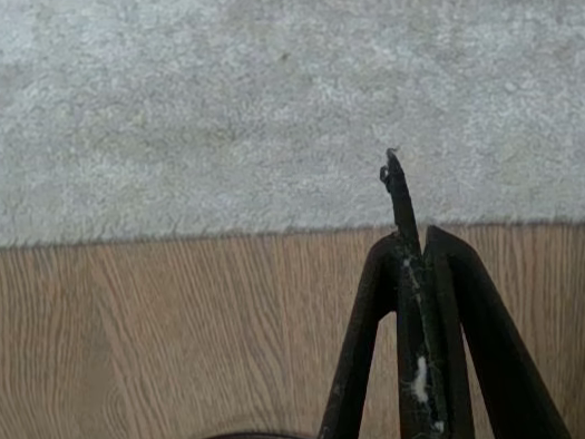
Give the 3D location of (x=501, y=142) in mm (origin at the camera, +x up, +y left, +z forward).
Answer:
(47, -128, 436)

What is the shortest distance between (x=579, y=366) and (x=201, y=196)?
28.8cm

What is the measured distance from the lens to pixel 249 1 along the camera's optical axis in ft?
1.413

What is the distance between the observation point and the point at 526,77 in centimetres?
42.3

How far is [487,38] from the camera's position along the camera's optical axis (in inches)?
16.50

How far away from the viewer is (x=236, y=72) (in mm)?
445

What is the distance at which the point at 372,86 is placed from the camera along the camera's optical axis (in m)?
0.436

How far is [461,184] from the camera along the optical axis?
1.466 ft

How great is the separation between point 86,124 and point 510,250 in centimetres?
28.3

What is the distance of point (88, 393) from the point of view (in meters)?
0.548

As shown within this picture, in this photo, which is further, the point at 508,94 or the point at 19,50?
the point at 19,50

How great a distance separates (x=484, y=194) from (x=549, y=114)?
0.202 ft

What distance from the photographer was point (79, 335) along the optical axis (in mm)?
532

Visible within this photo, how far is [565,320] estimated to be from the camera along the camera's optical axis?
0.480 metres

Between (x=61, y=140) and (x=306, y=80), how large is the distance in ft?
0.531

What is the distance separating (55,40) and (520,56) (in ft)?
0.907

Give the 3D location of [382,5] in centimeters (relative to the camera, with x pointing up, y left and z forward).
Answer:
(12.2, -5.2, 42.1)

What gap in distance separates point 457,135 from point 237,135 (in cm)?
13.5

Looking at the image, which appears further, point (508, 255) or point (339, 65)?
point (508, 255)

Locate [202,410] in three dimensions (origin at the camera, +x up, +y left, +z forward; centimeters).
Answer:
(-14.4, 6.8, 53.9)

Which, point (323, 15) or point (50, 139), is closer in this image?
point (323, 15)
